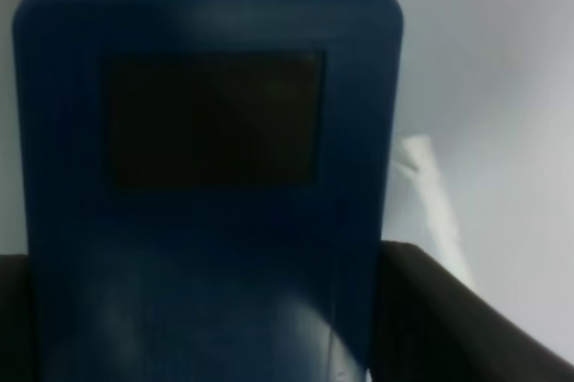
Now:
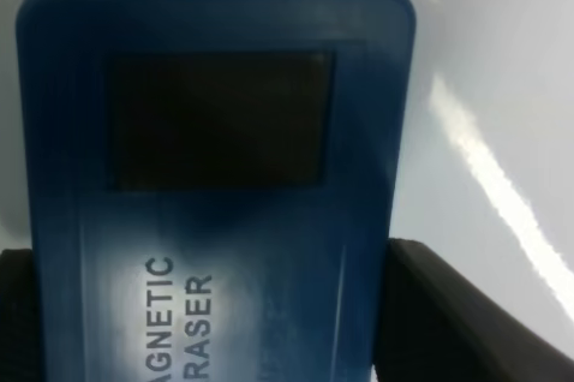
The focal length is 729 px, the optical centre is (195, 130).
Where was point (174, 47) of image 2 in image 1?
moved
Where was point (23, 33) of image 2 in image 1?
on the gripper
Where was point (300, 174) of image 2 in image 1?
moved
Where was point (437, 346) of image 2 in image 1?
on the gripper
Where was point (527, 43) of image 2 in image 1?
out of view
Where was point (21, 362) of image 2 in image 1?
on the gripper
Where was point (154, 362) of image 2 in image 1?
out of view
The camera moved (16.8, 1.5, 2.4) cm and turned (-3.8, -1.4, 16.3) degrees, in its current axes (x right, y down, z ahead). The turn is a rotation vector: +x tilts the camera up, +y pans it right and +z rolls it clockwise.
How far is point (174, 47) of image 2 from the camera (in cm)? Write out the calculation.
Same point in image 1: it moved, so can't triangulate
Depth by eye: about 9.7 cm
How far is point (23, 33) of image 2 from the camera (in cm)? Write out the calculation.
Same point in image 1: it moves with the camera, so can't triangulate
Depth by eye: about 9.6 cm
